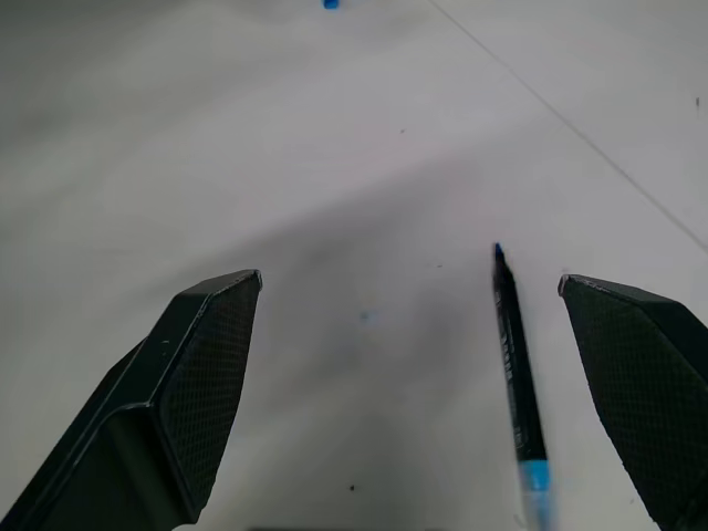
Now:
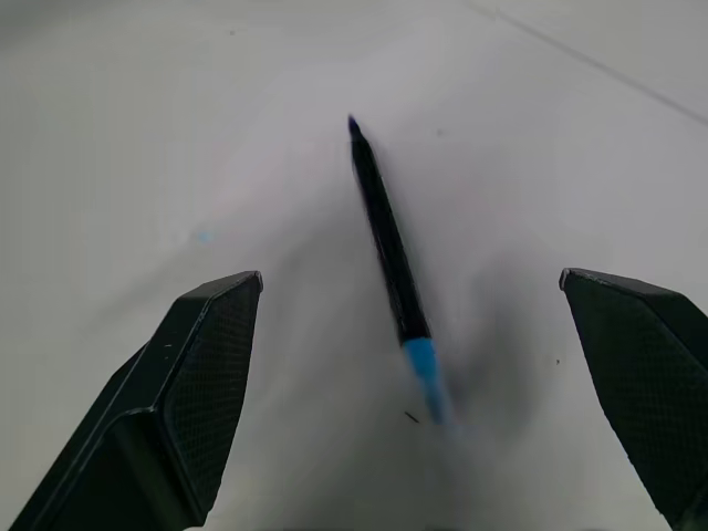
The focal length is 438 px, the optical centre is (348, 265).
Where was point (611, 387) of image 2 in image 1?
on the gripper
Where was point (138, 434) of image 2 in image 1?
on the gripper
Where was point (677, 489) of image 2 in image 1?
on the gripper
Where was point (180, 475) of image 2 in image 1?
on the gripper
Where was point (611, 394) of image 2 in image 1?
on the gripper
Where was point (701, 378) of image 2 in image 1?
on the gripper
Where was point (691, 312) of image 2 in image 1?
on the gripper
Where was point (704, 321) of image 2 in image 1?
on the gripper
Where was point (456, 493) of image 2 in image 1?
out of view
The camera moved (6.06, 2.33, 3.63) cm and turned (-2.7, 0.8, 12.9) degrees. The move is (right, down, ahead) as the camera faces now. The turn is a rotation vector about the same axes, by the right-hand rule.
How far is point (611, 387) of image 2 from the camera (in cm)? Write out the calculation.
Same point in image 1: it moves with the camera, so can't triangulate
Depth ~ 8.3 cm
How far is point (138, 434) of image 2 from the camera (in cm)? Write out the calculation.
Same point in image 1: it moves with the camera, so can't triangulate
Depth ~ 5.8 cm
